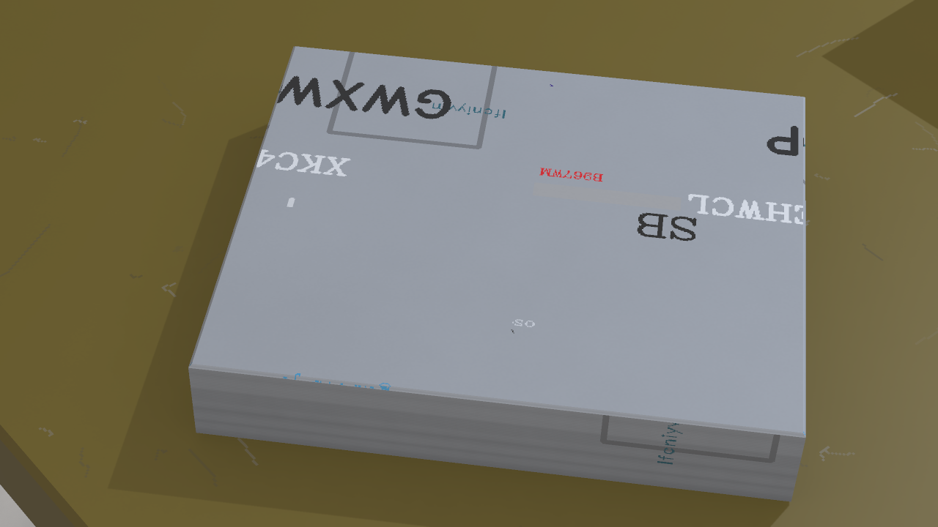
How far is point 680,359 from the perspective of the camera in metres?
0.47

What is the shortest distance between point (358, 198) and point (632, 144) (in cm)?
8.2

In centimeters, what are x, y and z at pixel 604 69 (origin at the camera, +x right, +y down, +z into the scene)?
(4.4, -6.3, 60.3)

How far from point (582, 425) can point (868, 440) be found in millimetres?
82

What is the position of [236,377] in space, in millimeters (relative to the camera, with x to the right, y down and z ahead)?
(-59, 29, 469)

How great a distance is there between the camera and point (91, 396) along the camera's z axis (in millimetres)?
495

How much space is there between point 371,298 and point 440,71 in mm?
99

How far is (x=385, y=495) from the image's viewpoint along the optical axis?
473mm

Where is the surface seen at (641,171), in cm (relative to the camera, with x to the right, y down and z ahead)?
(4.9, -2.6, 52.6)

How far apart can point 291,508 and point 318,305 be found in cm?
5.4

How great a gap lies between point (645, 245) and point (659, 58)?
0.12m

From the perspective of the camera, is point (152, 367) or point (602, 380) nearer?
point (602, 380)

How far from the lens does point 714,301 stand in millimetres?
489

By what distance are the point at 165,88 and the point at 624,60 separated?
0.15 meters

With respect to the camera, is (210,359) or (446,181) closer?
(210,359)

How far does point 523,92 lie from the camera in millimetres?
551

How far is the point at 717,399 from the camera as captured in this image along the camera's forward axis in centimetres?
46.4

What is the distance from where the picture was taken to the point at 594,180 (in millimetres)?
523

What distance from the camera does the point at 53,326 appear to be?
0.51 m

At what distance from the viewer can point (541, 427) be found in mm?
467
